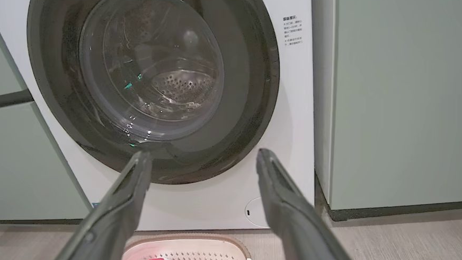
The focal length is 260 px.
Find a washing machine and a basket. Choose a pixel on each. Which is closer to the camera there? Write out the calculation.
Washing machine: pixel (151, 15), depth ~ 48.7 cm
Basket: pixel (210, 257), depth ~ 55.7 cm
Depths: 48.7 < 55.7
Closer to the camera: washing machine
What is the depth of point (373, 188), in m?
0.573
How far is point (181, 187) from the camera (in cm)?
65.3
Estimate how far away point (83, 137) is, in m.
0.583
